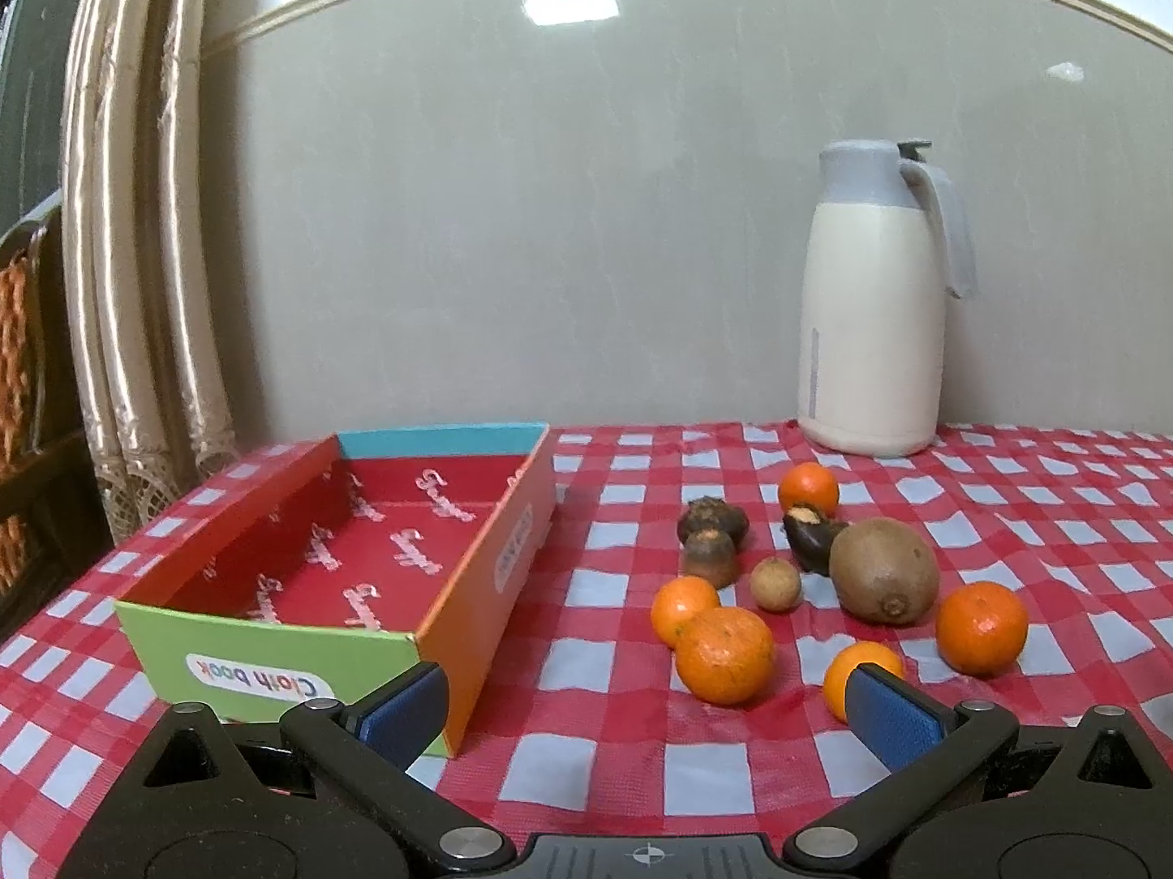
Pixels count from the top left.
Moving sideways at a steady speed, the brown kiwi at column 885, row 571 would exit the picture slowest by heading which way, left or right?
left
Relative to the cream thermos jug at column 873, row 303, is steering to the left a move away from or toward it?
away from
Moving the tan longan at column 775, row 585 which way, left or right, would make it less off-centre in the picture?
left
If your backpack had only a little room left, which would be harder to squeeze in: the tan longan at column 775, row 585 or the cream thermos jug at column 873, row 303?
the cream thermos jug
